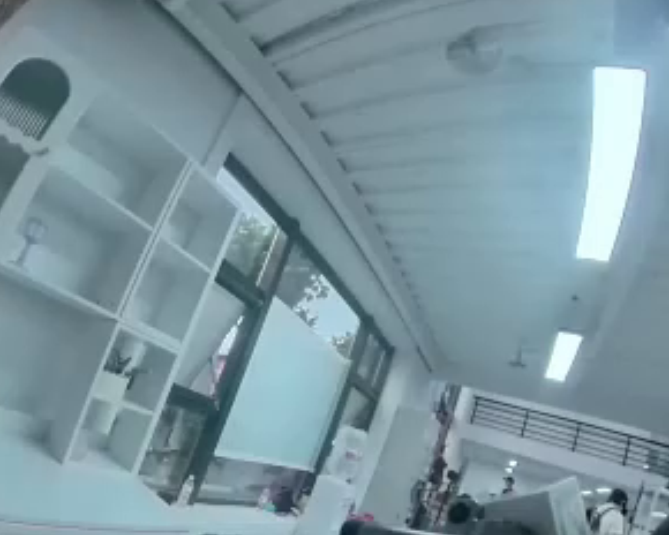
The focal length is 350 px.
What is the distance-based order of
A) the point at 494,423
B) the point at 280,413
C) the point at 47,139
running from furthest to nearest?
the point at 494,423 > the point at 280,413 > the point at 47,139

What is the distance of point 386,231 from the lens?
3186mm

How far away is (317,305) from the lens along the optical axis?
3162 millimetres

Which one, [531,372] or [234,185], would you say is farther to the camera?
[531,372]

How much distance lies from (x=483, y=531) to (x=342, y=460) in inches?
115.17

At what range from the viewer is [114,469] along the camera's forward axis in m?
0.876

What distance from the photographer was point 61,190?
0.906 m

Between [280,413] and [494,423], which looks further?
[494,423]

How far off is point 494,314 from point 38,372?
3995 millimetres

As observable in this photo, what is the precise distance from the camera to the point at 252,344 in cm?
232.3

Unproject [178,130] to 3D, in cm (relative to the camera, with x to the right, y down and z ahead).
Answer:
(-68.2, -68.4, 156.4)

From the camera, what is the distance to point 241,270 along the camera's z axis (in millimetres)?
2289

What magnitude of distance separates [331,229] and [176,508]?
2.311 meters

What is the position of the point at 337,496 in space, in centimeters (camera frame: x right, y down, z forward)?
(13.6, 185.5, 253.4)

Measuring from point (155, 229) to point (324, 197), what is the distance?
1.685 meters

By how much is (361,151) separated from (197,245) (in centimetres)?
149.9

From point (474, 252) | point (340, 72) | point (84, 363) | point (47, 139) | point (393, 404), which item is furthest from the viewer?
point (393, 404)

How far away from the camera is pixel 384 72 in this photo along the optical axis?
1.965 m

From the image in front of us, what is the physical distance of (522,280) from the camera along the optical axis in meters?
3.194

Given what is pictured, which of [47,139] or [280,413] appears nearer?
[47,139]

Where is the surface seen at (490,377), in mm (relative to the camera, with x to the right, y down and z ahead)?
(2209, 1385, 4795)

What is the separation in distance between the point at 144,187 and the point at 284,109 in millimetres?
1097

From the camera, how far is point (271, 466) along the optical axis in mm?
2623
